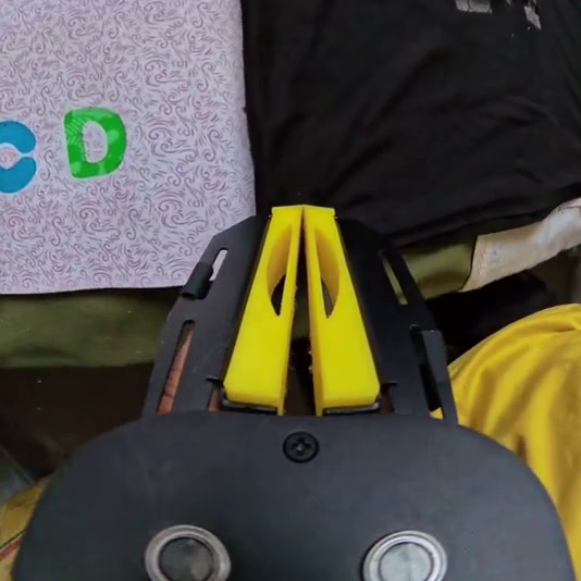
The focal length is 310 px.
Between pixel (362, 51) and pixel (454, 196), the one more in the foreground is pixel (362, 51).
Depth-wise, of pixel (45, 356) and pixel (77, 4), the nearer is pixel (77, 4).
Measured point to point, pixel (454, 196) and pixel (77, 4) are 14.0 in apart.
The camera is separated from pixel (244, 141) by 7.5 in.
